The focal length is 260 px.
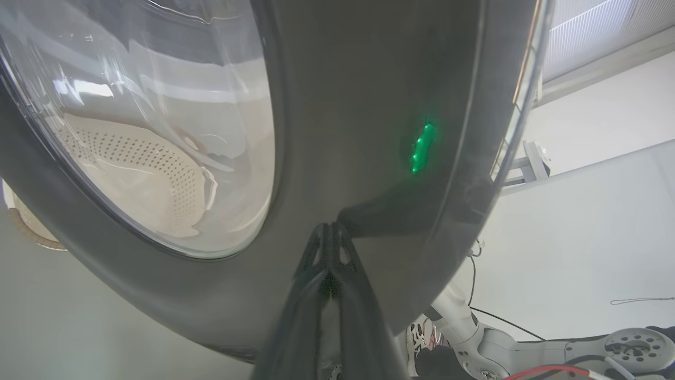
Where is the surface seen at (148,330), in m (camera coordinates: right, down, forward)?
(-0.348, 0.272, 0.470)

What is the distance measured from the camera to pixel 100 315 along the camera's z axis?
1.423 feet

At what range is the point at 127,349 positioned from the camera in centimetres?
43.7

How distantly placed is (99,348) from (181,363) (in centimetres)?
13.7

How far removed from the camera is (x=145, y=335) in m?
0.464

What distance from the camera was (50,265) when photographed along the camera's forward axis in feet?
1.350

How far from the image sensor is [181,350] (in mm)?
488

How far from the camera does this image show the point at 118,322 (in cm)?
44.6

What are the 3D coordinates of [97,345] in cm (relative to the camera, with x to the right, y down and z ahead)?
(-39.9, 27.1, 41.2)

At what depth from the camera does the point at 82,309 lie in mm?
420

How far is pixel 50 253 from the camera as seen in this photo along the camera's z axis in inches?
16.30

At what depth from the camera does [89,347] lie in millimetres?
404

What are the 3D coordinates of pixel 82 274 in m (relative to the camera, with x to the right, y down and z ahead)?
(-0.447, 0.160, 0.439)
